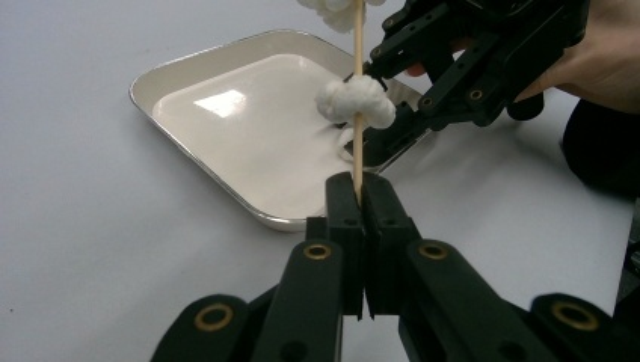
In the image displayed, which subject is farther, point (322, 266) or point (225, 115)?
point (225, 115)

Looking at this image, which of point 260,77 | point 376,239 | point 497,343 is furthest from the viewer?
point 260,77

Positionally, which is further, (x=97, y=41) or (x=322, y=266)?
(x=97, y=41)

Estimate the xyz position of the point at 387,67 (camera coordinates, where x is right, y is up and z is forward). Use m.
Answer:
(0.041, 0.070, 0.199)

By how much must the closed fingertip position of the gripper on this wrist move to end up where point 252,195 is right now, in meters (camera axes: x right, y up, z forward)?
(-0.045, 0.000, 0.057)

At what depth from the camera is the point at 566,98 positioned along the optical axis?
11.62 inches

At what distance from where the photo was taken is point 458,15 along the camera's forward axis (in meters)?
0.18

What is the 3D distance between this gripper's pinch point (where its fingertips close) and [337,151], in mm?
91

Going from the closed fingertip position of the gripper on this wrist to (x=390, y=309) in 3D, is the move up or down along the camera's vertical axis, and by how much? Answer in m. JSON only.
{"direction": "down", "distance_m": 0.023}

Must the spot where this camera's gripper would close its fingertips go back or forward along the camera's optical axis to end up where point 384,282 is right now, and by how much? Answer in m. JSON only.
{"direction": "back", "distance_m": 0.039}

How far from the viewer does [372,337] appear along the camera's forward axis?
0.13m

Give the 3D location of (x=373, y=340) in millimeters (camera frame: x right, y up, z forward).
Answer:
(22, -65, 133)

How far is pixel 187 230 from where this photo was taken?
15.3 cm

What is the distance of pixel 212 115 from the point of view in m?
0.21

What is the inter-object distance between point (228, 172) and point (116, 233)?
0.195 feet

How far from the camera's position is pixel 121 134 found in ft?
0.61

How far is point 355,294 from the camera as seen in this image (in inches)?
3.00

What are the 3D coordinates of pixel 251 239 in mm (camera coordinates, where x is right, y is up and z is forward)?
(-33, -27, 155)

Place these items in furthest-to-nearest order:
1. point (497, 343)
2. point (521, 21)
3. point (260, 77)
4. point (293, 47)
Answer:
1. point (293, 47)
2. point (260, 77)
3. point (521, 21)
4. point (497, 343)

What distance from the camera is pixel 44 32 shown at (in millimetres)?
245

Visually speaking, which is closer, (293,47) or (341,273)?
(341,273)

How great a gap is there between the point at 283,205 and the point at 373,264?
0.320 feet

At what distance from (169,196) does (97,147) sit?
56 mm

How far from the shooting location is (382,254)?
2.91 inches

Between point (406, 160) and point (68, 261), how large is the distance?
0.596ft

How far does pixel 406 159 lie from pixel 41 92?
0.23m

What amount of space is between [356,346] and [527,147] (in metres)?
0.20
